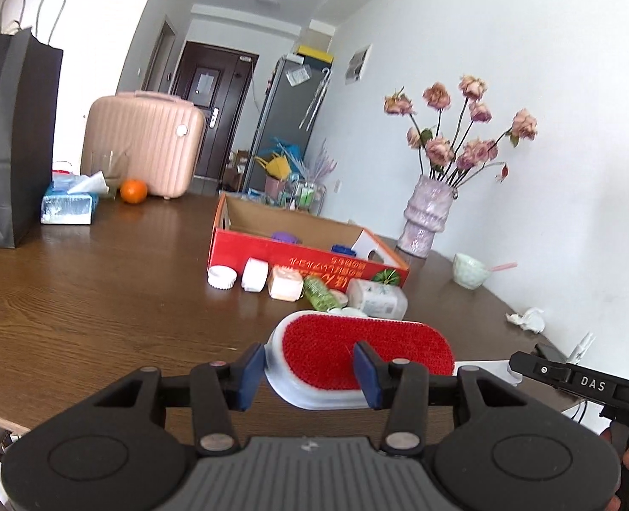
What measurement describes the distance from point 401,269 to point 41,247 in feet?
1.892

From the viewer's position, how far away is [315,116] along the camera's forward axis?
3.129 meters

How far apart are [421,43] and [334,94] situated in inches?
55.08

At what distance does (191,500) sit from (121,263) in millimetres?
431

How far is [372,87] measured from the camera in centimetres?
195.6

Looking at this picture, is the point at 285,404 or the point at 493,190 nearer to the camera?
the point at 285,404

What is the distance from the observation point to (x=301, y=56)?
2983 mm

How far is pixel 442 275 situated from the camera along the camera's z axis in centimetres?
81.4

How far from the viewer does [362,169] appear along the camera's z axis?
191.3 centimetres

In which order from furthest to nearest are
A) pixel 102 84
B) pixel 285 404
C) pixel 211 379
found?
pixel 102 84 → pixel 285 404 → pixel 211 379

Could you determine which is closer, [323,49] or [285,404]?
[285,404]

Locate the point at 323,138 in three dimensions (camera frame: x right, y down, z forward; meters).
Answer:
(0.083, -1.081, 2.792)

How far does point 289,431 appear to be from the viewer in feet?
0.772

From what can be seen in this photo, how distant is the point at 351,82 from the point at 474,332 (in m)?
2.406

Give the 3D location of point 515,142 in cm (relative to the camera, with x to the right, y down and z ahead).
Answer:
(54.7, -31.4, 70.0)

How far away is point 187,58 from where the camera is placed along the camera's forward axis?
12.640 feet

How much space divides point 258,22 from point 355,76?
263.1 cm

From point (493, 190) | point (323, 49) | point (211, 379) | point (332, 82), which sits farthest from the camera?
point (323, 49)

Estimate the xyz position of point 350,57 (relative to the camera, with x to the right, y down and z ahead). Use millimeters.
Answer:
(334, -1824, 2507)

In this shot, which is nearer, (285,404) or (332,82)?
(285,404)

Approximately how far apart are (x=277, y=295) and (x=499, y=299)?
0.689 metres

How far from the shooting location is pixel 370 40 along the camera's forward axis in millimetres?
2126

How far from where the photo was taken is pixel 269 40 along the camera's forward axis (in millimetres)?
4023
